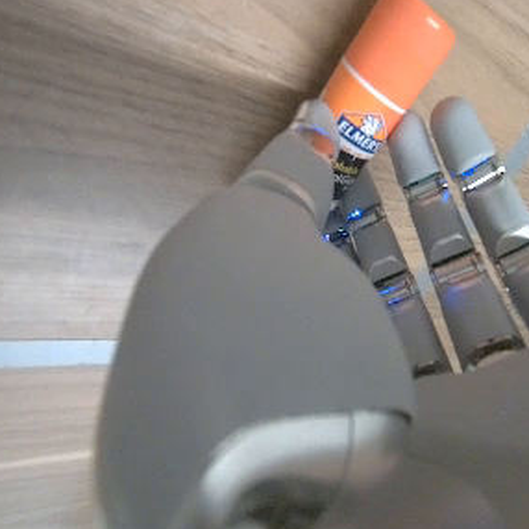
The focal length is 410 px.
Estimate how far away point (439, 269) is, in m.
0.124
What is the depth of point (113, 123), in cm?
13.8
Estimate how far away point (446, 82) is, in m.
0.177
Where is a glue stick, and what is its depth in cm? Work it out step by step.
Pixel: (402, 43)
Opposite edges: (335, 68), (401, 115)
Size in the image = √((401 − 335)² + (115 − 68)²) = 81 px
Physical size ≈ 2.5 cm
Depth = focal length × physical size / size in the image = 410 × 2.5 / 81 = 12.7 cm
